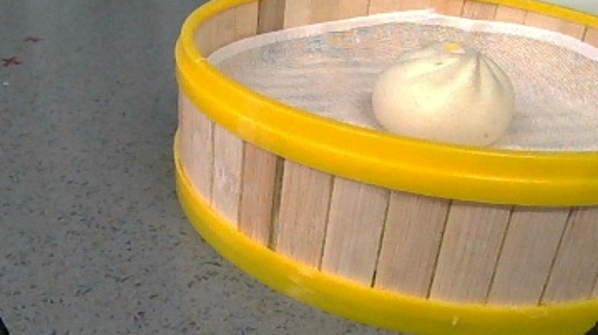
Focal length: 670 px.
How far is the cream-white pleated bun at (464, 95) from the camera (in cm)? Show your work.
Actual size ≈ 5.6 cm
Edge pixels: (376, 86), (514, 100)
Size in the image = sqrt((514 - 376)^2 + (100 - 86)^2) = 139 px
Distance = focal length * actual size / size in the image = 670 * 5.6 / 139 = 27.0 cm
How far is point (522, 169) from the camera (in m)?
0.184
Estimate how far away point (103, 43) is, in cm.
46.4
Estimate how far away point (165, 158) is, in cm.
31.8
